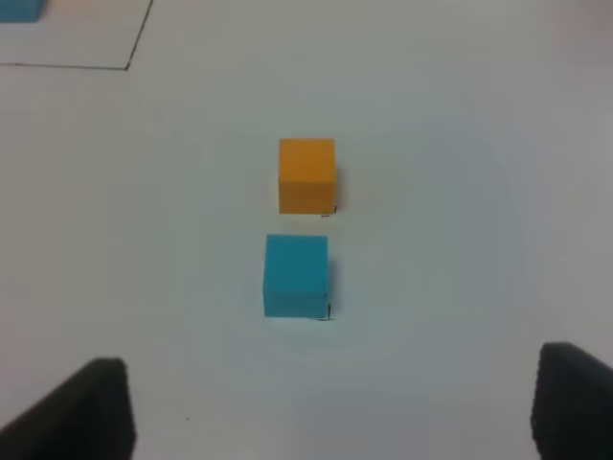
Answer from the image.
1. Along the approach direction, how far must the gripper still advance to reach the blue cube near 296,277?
22.7 cm
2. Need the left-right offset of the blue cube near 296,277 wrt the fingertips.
Left: 0.3 cm
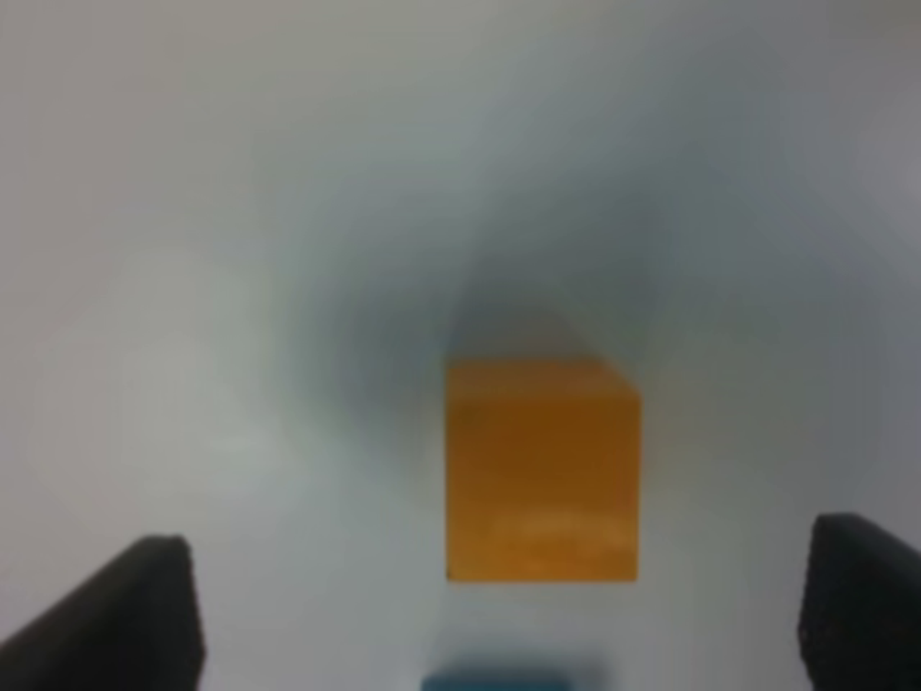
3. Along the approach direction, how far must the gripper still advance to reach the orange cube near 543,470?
5.9 cm
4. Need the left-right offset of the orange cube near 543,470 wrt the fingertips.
Right: 1.6 cm
